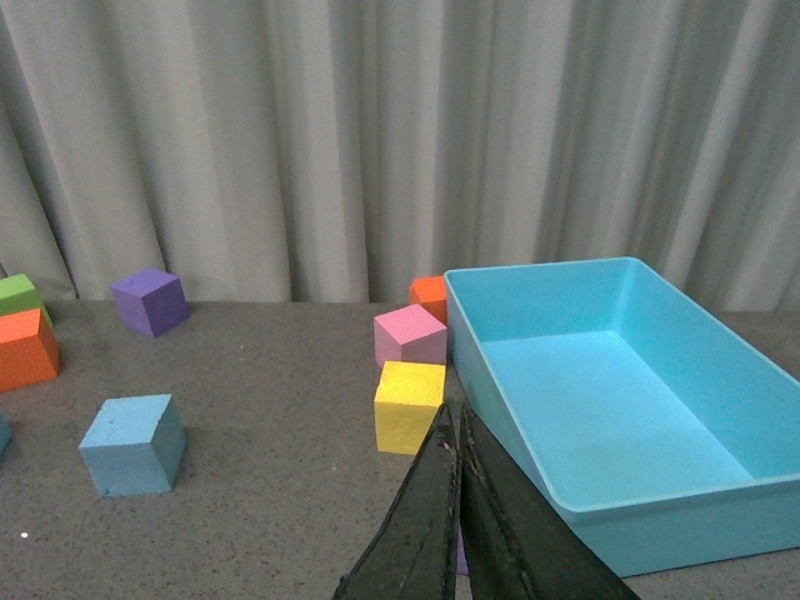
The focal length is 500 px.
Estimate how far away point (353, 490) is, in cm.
42.1
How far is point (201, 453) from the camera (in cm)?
46.0
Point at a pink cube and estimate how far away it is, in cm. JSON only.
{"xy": [409, 336], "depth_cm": 51.2}
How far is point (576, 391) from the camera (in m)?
0.531
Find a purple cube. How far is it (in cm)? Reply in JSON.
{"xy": [151, 300], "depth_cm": 61.0}
